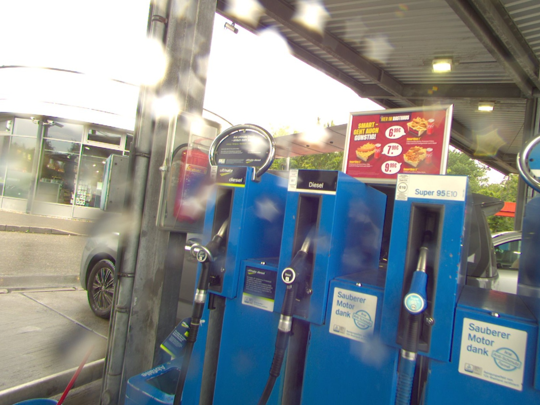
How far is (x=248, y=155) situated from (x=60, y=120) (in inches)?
589

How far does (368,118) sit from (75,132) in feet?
55.9

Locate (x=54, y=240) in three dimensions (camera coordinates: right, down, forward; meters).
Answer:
(-5.65, 0.96, 9.10)

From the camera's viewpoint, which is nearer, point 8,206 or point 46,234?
point 46,234

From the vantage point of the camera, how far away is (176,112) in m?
1.84

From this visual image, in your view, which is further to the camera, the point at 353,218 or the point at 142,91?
the point at 142,91

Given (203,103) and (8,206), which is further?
(8,206)

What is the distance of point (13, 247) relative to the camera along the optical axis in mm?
7557

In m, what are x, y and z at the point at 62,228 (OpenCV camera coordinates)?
(-6.23, 0.76, 10.46)

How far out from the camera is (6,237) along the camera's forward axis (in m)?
8.60

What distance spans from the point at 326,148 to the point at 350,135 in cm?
1376

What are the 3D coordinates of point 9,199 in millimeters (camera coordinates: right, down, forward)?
(-10235, -91, 13826)

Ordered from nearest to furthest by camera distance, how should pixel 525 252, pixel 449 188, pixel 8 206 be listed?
pixel 449 188 < pixel 525 252 < pixel 8 206

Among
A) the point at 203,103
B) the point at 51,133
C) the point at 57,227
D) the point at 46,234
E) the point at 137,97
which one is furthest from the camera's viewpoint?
the point at 51,133

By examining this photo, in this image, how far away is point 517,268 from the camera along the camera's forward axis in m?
1.26

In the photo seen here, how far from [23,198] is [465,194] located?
16.4 m

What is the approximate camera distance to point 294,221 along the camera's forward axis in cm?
165

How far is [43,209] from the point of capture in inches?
531

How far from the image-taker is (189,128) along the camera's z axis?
6.42 ft

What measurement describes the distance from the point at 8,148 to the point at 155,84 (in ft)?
50.3

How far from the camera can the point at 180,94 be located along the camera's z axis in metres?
2.08

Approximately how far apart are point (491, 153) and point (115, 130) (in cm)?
1497

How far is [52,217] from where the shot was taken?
43.9ft
